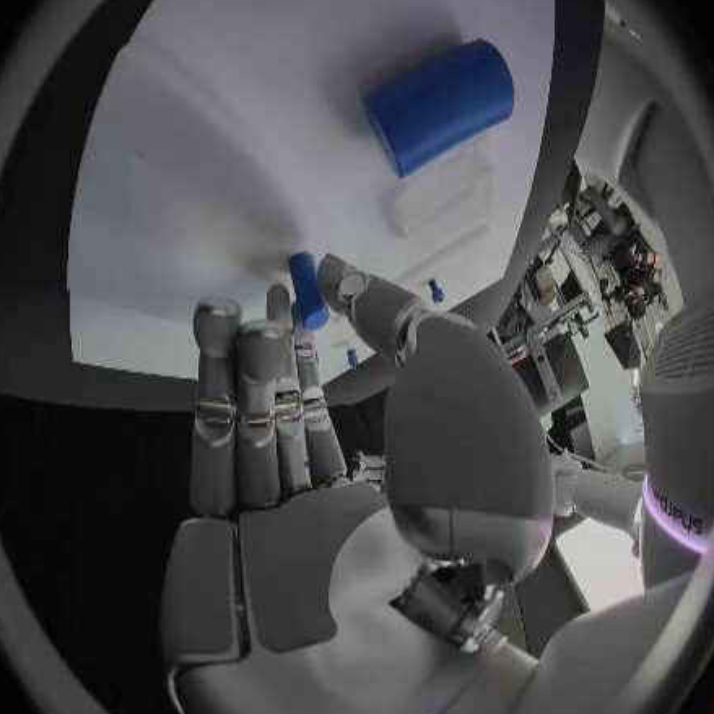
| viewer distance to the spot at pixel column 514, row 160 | 116 millimetres |
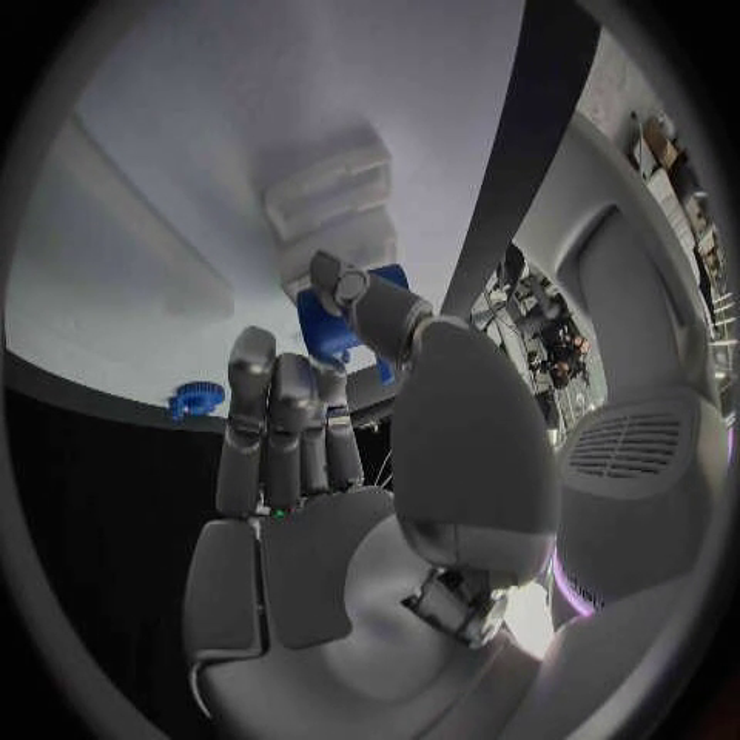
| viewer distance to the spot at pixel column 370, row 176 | 81 millimetres |
